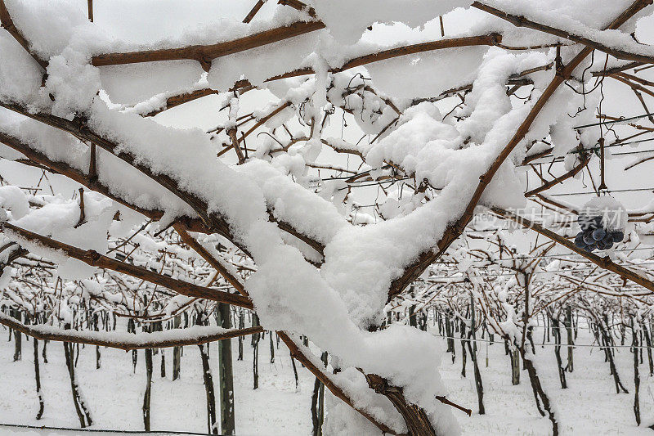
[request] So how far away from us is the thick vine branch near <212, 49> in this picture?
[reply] about 0.87 m
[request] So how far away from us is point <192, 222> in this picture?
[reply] about 1.02 m
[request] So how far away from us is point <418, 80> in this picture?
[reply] about 1.17 m
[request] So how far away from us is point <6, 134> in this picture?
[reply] about 0.96 m
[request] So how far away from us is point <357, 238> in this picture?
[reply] about 1.14 m
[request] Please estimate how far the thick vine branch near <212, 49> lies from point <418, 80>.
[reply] about 0.48 m
